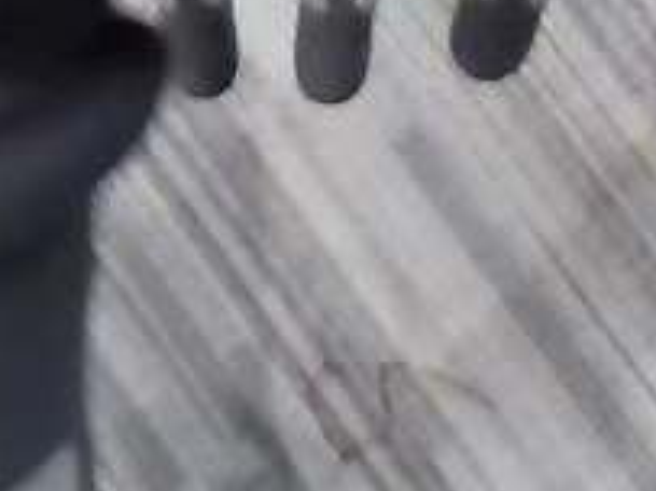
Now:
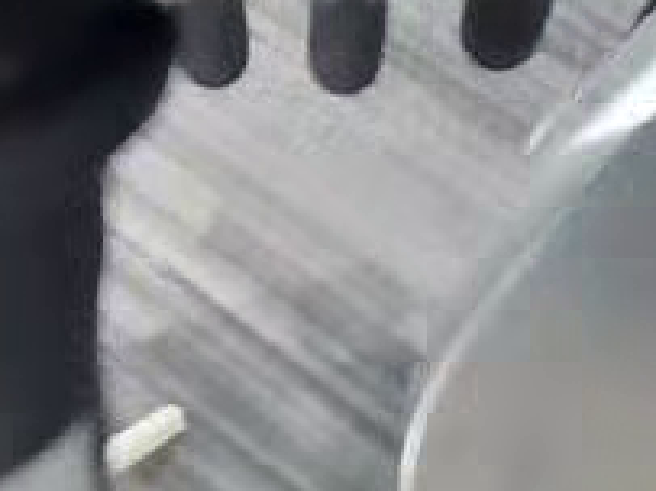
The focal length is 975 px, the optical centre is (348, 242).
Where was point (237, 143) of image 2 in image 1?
out of view
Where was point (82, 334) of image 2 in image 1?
on the gripper
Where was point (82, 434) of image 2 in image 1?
on the gripper
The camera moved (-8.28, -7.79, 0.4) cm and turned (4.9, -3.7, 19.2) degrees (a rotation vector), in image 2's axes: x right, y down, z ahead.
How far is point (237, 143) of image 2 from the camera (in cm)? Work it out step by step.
Same point in image 1: out of view, so can't triangulate
Estimated depth ≈ 68.5 cm
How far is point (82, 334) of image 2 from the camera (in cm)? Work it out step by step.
Same point in image 1: it moves with the camera, so can't triangulate
Estimated depth ≈ 6.5 cm
